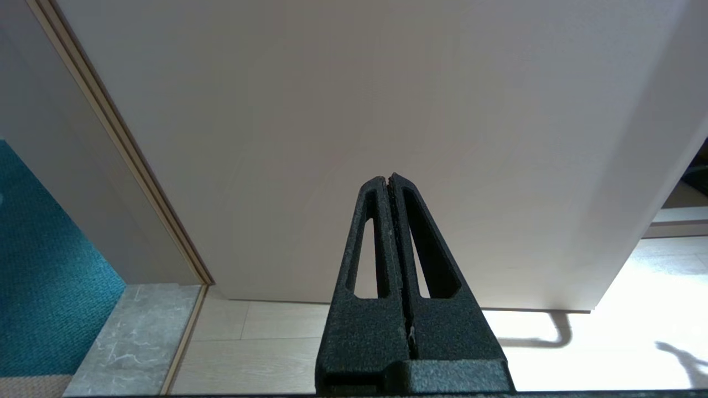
Pixel (641, 259) sits 98.4 centimeters from the camera.
Measured from the camera, pixel (225, 44) is 52.6 centimeters away.
Relative to the camera, pixel (40, 347) sits at a depth of 95.0 centimeters.
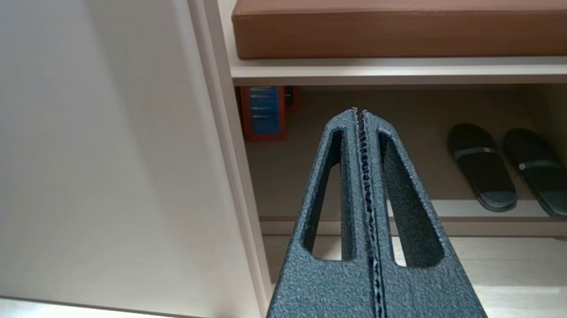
Pixel (167, 7) sits 48.7 centimeters from the camera.
Measured from the camera, pixel (172, 227) is 73.9 centimeters away.
Relative to the camera, pixel (226, 260) sits at a depth of 77.5 centimeters.
